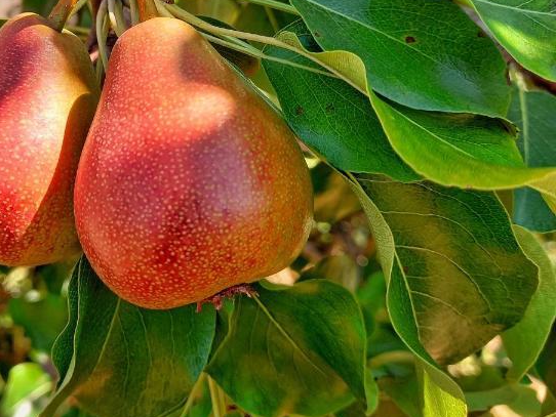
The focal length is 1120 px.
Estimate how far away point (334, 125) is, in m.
0.311
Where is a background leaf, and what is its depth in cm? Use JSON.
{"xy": [405, 43], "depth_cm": 32.1}
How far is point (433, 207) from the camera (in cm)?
31.5
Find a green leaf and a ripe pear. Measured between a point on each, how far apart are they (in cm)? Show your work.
Green leaf: pixel (407, 331), depth ≈ 29.5 cm
Ripe pear: pixel (187, 173), depth ≈ 29.1 cm
Difference across the image ≈ 7.2 cm
Depth difference = 29.5 - 29.1 = 0.4 cm
Straight-line distance = √(difference across the image² + depth difference²) = √(7.2² + 0.4²) = 7.2 cm
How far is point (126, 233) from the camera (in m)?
0.291
